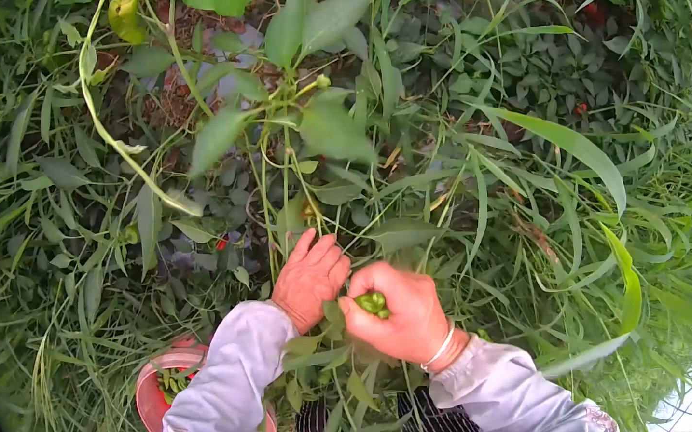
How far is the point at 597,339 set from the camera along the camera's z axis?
0.965 ft

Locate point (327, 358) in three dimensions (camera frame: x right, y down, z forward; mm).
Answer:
(-27, 169, 324)

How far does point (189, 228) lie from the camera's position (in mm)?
458

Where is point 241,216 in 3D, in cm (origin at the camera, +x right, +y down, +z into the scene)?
(-17.3, 0.2, 46.5)

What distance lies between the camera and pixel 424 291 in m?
0.238

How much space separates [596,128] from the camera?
0.368 meters

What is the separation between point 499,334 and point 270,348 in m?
0.434

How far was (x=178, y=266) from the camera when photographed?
625 mm

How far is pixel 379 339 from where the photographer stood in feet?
0.786

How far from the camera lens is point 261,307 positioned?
1.109 feet

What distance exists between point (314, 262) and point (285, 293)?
2.21 inches

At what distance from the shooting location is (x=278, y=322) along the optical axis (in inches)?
13.26

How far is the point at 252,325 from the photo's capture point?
0.330 metres

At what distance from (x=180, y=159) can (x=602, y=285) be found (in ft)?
2.576

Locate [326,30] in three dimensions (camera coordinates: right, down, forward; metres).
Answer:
(-0.017, -0.116, 0.161)
